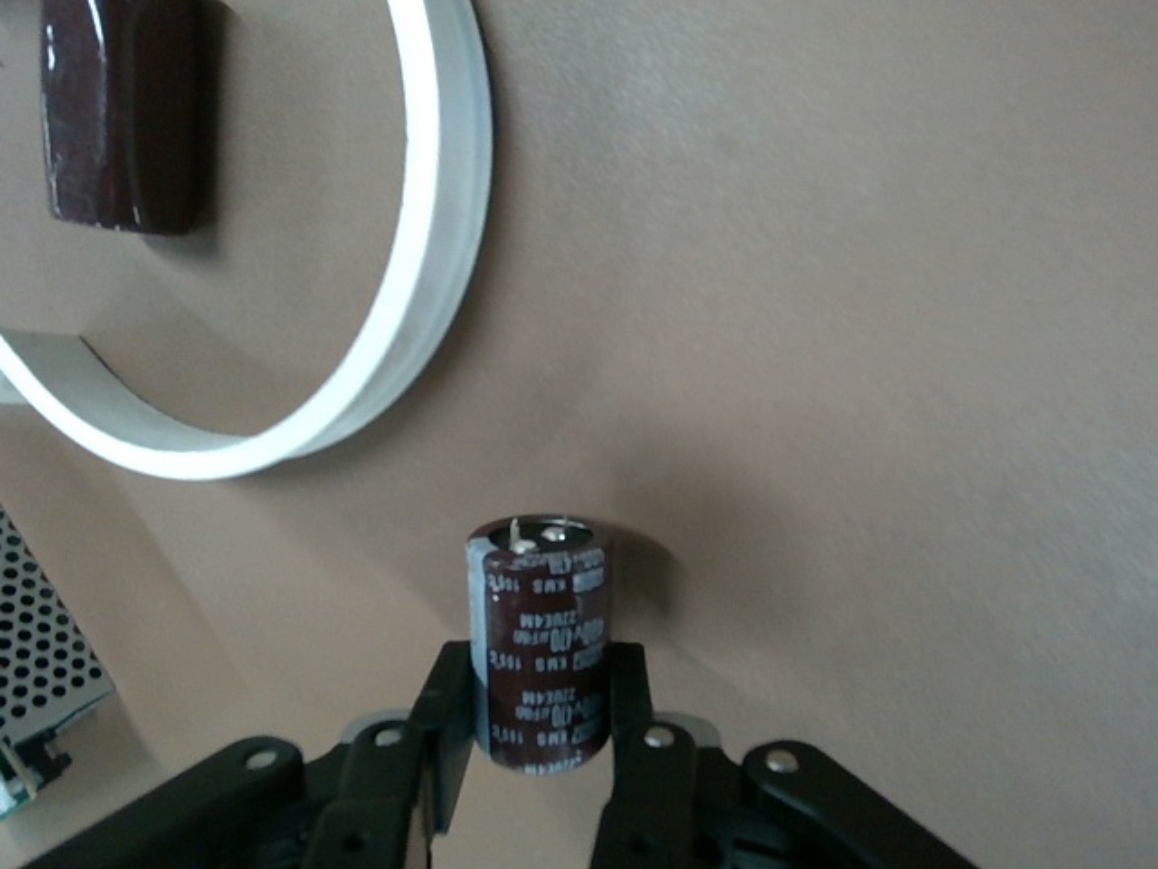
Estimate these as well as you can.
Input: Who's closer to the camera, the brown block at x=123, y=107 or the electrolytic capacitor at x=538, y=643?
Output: The electrolytic capacitor.
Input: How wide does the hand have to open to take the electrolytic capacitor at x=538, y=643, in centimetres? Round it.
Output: ~3 cm.
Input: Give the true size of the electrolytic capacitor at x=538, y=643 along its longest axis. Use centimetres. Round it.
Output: ~5 cm.
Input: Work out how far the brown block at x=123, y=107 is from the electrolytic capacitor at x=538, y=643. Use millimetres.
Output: ~156 mm.
